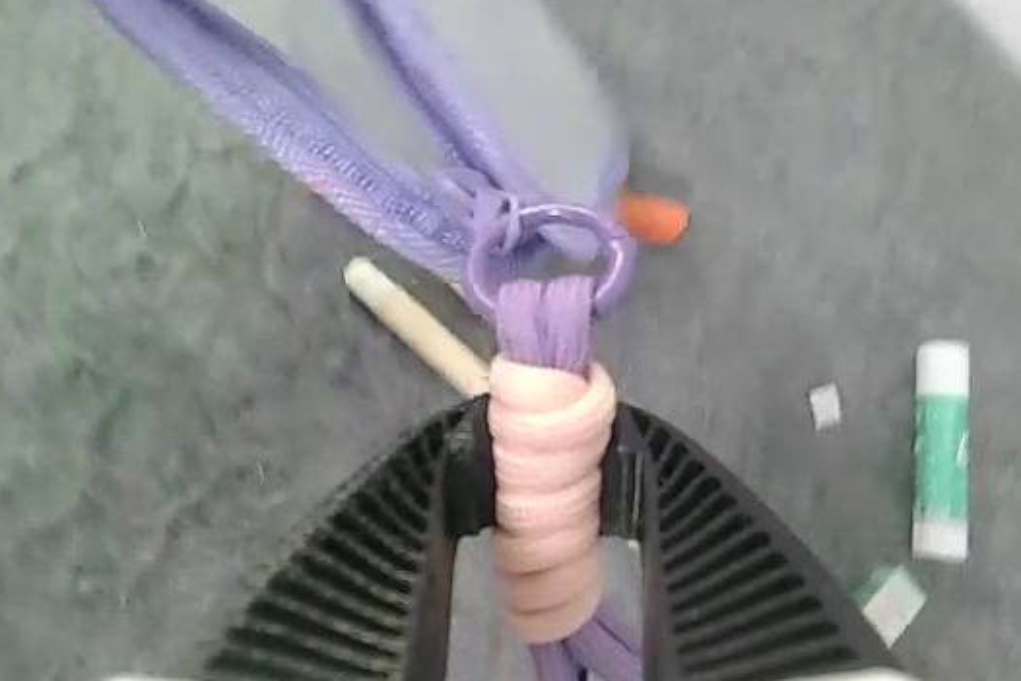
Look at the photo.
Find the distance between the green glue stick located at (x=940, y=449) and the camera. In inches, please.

About 13.4 in.

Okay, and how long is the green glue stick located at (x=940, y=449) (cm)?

About 8.4 cm.

